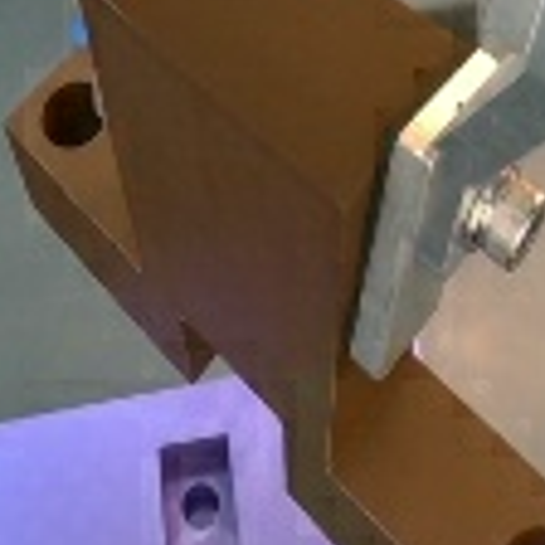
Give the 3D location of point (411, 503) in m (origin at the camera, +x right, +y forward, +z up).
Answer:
(0.032, 0.181, -0.041)

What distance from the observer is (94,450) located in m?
0.360

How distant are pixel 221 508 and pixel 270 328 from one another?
8.54 inches

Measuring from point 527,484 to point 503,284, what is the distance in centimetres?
29.3

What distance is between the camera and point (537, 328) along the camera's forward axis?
449 mm

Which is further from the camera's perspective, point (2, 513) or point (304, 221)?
point (2, 513)

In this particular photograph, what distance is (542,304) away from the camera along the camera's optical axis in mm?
457

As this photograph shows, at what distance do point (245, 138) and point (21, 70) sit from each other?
1.576 feet

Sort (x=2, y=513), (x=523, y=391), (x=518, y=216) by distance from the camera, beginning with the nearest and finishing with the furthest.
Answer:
(x=518, y=216)
(x=2, y=513)
(x=523, y=391)

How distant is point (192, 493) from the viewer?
37.4 centimetres

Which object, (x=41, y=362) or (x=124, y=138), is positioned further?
(x=41, y=362)

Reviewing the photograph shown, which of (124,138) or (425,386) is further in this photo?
(425,386)

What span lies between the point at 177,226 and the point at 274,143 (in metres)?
0.051

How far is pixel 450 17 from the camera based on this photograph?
522 millimetres

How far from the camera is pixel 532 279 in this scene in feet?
1.525

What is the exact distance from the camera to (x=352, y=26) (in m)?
0.139

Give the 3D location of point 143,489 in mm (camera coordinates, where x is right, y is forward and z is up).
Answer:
(-60, 350, -76)

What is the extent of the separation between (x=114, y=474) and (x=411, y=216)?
26.3cm

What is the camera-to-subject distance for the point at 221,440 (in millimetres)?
364

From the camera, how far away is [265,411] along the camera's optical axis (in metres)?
0.367

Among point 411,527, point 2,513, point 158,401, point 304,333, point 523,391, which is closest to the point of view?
point 304,333

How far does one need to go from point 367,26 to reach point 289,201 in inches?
1.12

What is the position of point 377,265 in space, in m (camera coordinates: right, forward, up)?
(0.018, 0.136, 0.001)
